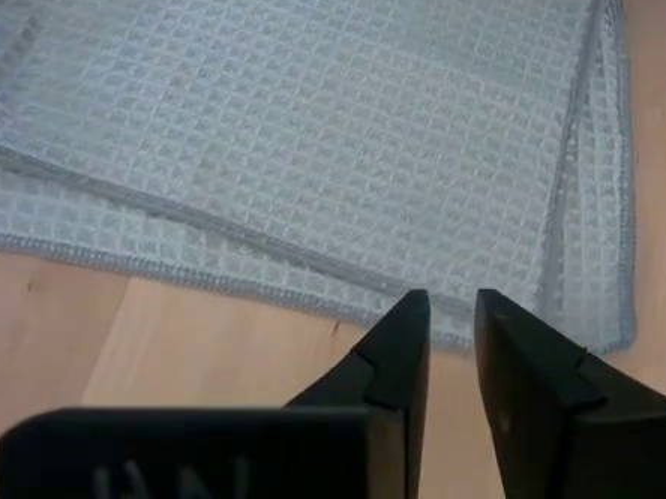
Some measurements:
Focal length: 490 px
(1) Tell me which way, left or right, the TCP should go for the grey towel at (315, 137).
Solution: left
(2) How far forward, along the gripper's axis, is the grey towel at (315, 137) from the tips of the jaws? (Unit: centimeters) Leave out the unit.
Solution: 9.9
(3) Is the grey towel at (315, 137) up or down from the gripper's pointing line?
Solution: up
